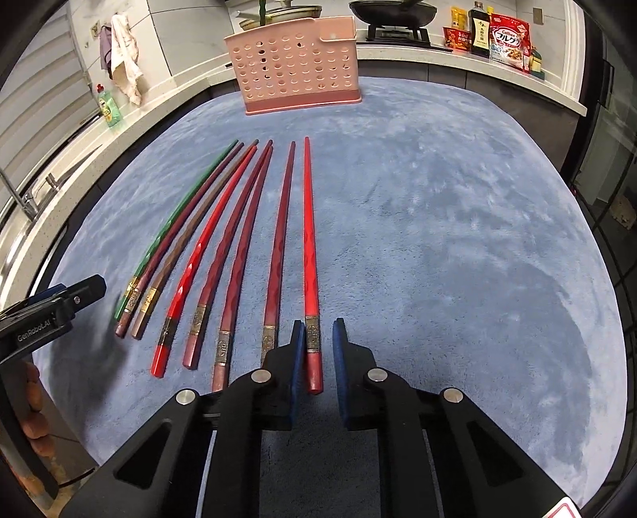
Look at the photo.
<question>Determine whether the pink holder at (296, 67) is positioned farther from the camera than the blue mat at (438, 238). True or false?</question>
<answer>True</answer>
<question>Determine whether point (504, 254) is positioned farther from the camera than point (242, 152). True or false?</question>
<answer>False</answer>
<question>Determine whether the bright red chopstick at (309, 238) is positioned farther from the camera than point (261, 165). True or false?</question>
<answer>False</answer>
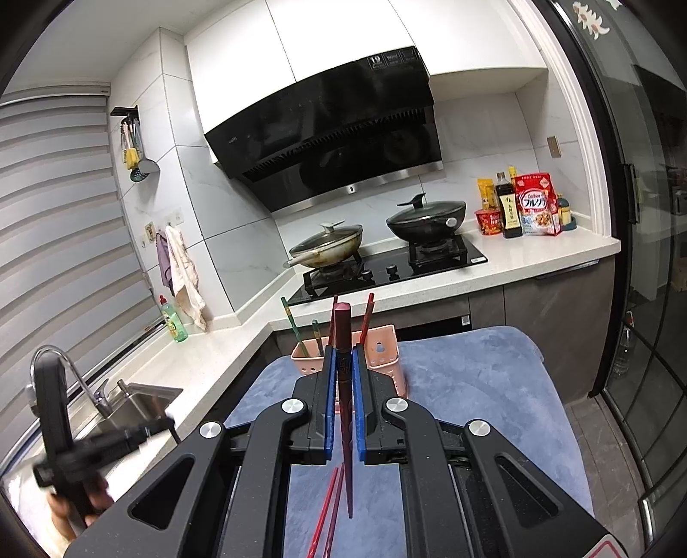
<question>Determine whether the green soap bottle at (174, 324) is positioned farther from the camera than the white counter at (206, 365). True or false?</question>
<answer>True</answer>
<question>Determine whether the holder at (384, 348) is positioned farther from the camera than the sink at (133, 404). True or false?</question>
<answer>False</answer>
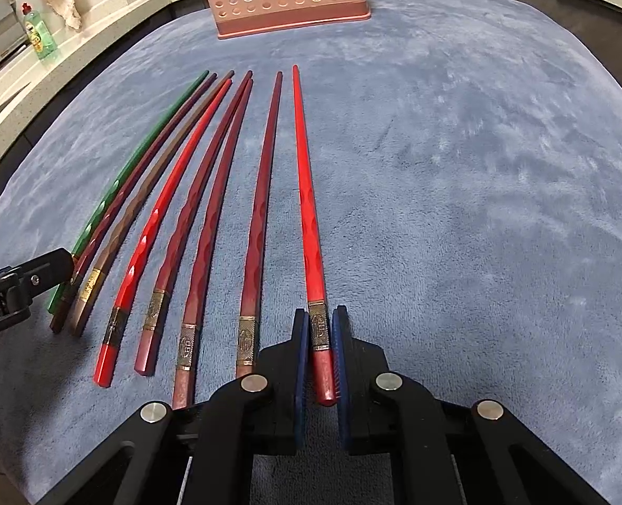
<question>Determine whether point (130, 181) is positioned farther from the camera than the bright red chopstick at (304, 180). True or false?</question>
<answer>True</answer>
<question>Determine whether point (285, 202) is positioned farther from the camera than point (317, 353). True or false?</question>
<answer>True</answer>
